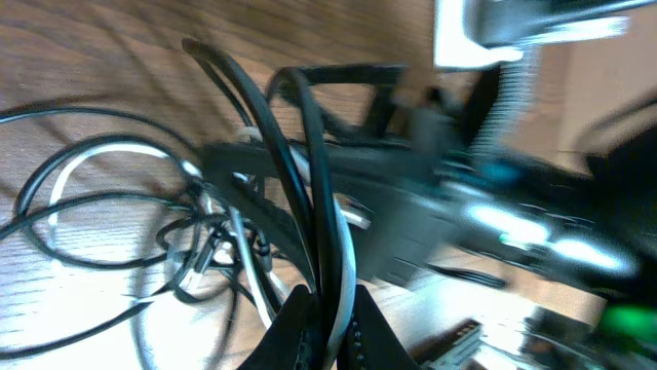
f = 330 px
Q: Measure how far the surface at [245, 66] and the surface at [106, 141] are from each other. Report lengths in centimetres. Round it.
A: 12cm
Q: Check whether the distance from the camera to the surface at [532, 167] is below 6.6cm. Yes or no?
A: No
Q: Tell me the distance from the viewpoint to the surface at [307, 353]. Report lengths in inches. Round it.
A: 3in
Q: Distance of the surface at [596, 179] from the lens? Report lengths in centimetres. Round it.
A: 14cm
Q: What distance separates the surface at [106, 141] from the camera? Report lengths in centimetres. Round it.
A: 23cm
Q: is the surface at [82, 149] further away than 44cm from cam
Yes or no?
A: No
